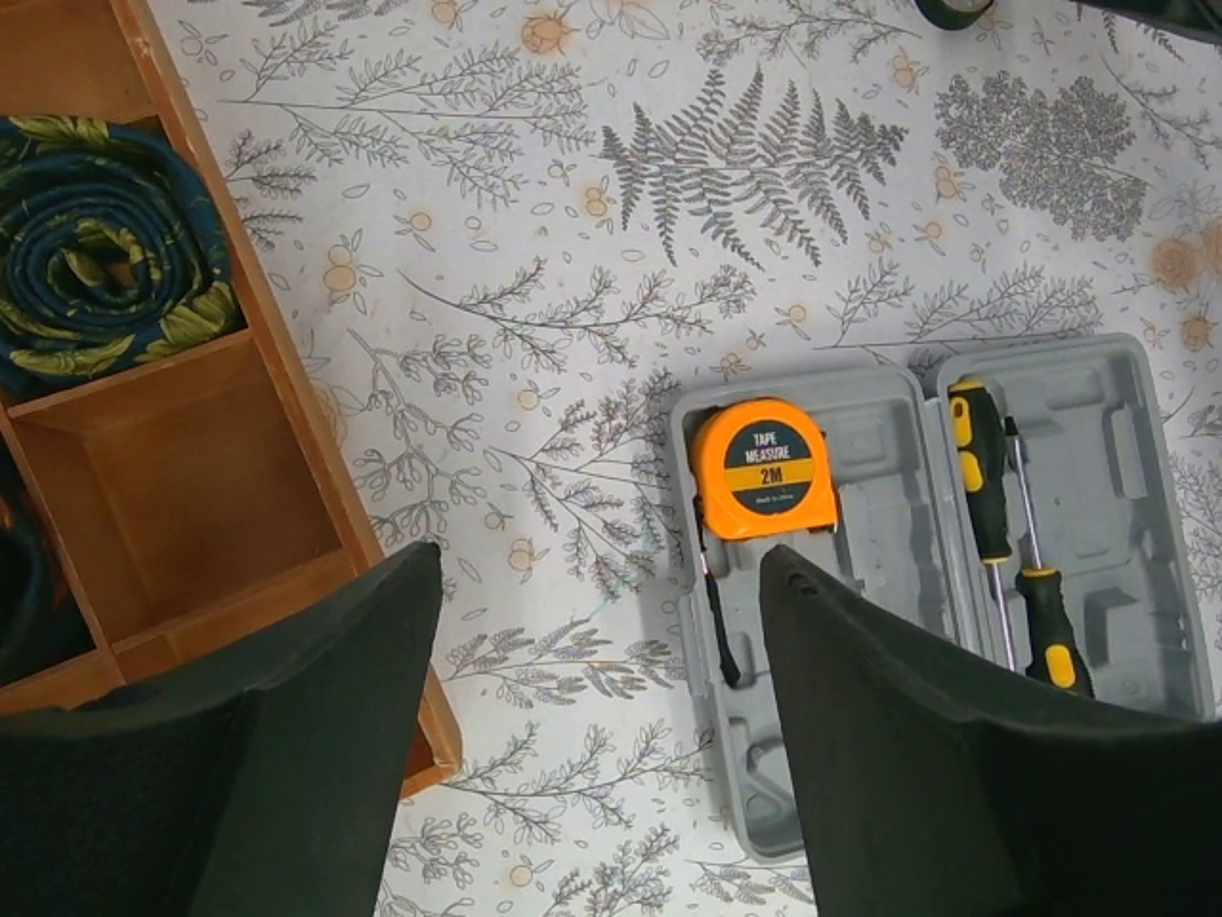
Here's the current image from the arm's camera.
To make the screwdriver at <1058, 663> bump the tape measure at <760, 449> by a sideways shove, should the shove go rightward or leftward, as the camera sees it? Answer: leftward
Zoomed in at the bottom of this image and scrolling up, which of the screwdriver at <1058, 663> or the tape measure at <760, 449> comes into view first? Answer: the screwdriver
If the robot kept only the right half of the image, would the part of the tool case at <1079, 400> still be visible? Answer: yes
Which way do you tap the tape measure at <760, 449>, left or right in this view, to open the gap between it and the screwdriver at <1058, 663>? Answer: left
